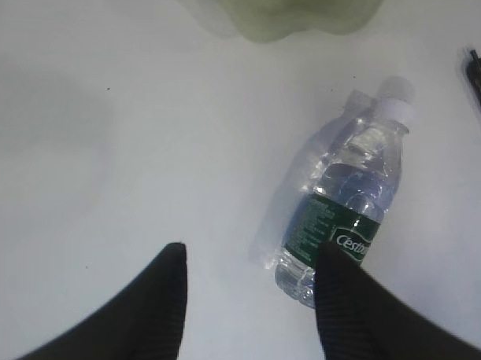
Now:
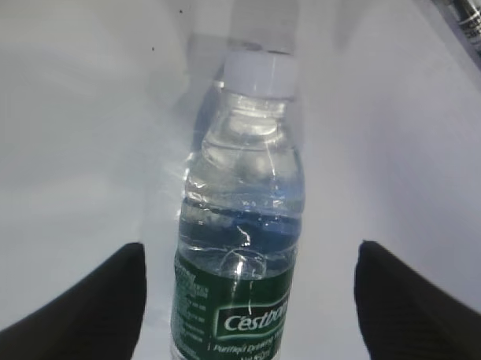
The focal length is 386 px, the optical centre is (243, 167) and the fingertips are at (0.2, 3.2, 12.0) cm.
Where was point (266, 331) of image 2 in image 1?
[356, 256]
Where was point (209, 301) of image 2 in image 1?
[332, 222]
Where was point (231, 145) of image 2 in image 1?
[370, 142]
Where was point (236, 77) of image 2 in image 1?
[386, 109]
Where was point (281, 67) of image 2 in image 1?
[411, 111]
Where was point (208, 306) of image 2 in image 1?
[330, 225]
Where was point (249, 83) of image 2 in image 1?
[393, 113]
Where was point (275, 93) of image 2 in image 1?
[404, 123]
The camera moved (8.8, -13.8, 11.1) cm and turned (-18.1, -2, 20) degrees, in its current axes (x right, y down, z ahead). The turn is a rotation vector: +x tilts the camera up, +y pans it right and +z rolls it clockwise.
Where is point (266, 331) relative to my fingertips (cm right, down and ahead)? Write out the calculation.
Match in image 1: (356, 256)
Lens distortion: small
Without the rotation = (356, 256) rotated by (18.1, 2, -20) degrees = (373, 89)
Shift in y = 89 - 331 = -242 px
Pixels from centre = 89 - 167 = -78 px
Depth = (focal length * move down - pixels from centre * move ahead) / shift = (386 * (-13.8) - (-78) * 11.1) / (-242) = (-5326.8 - (-865.8)) / (-242) = -4461 / (-242) = 18.4 cm
Right of the camera = (x - centre x) * depth / focal length = (266 - 243) * 18.4 / 386 = 1.1 cm
Down from the camera = (y - centre y) * depth / focal length = (331 - 167) * 18.4 / 386 = 7.8 cm
From the fingertips = (right, down, depth) - fingertips = (1.1, 7.8, 18.4) - (0.2, 3.2, 12.0) = (0.9, 4.6, 6.4) cm
Between the fingers? no
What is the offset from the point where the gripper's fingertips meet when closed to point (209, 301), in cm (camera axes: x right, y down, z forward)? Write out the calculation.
Match in image 1: (332, 222)
Lens distortion: small
Without the rotation = (332, 222) rotated by (18.1, 2, -20) degrees = (340, 64)
Shift in y = 64 - 301 = -237 px
Pixels from centre = 64 - 167 = -103 px
Depth = (focal length * move down - pixels from centre * move ahead) / shift = (386 * (-13.8) - (-103) * 11.1) / (-237) = (-5326.8 - (-1143.3)) / (-237) = -4183.5 / (-237) = 17.7 cm
Right of the camera = (x - centre x) * depth / focal length = (209 - 243) * 17.7 / 386 = -1.6 cm
Down from the camera = (y - centre y) * depth / focal length = (301 - 167) * 17.7 / 386 = 6.1 cm
From the fingertips = (right, down, depth) - fingertips = (-1.6, 6.1, 17.7) - (0.2, 3.2, 12.0) = (-1.8, 2.9, 5.7) cm
Between the fingers? no
